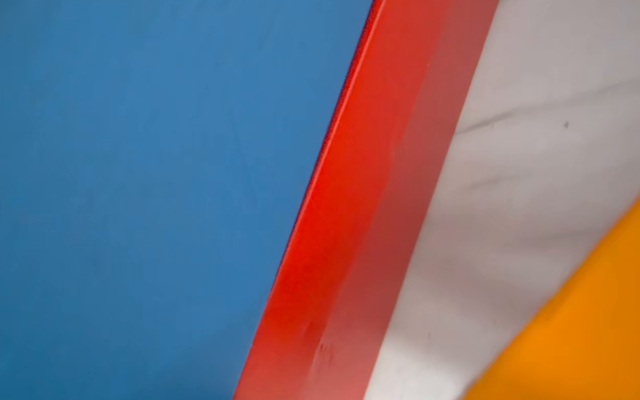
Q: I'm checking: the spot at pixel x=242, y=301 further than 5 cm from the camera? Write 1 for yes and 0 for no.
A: 1
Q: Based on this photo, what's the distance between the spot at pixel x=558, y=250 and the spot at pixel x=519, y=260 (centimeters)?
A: 1.5 cm
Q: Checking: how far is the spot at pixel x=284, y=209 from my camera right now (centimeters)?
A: 8.9 cm
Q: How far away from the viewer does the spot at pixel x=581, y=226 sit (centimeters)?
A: 18.6 cm
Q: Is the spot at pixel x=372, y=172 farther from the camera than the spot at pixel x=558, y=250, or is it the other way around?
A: the spot at pixel x=558, y=250
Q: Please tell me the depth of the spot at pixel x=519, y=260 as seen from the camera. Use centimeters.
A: 18.8 cm
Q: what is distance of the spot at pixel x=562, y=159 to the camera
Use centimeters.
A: 20.3 cm
